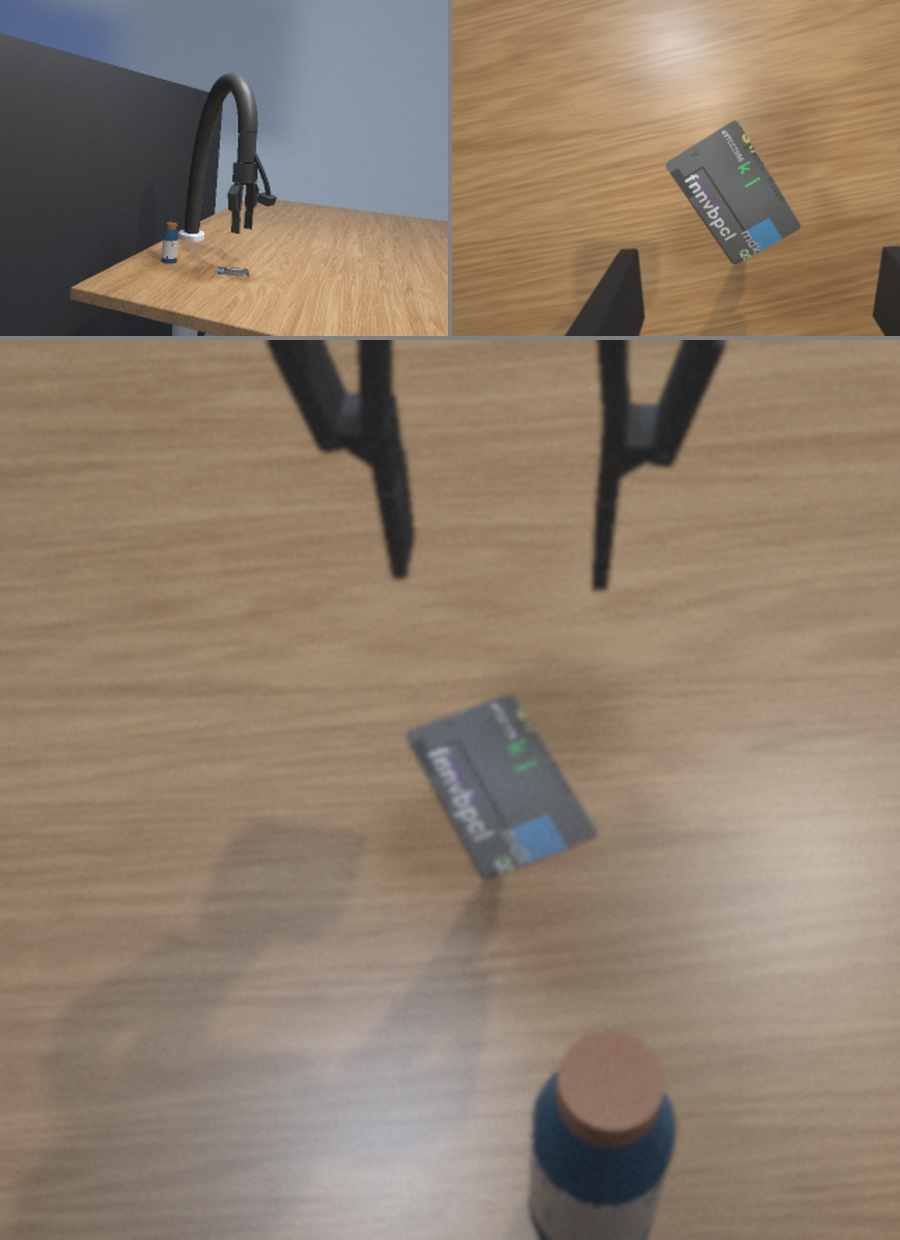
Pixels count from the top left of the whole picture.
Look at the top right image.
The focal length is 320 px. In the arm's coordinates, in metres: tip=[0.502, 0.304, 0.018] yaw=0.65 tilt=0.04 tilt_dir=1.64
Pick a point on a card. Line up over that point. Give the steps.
Card: pixel (733, 193)
Where the gripper would land: (734, 173)
Error right in the picture ≈ 0.000 m
Error up in the picture ≈ -0.014 m
Picture right, in the arm's axes = (cos(yaw), sin(yaw)) = (cos(0.65), sin(0.65)) = (0.796, 0.605)
Picture up, in the arm's axes = (-sin(yaw), cos(yaw)) = (-0.605, 0.796)
Move = error right × picture right + error up × picture up = 0.000 × (0.796, 0.605) + (-0.014) × (-0.605, 0.796) = (0.008, -0.011) m
New position = tip + move = (0.502, 0.304) + (0.008, -0.011) = (0.510, 0.293) m
Distance to move = √(0.008² + (-0.011)²) = 0.014 m
Lined up already (within 0.02 m)? 0.014 < 0.02, so yes
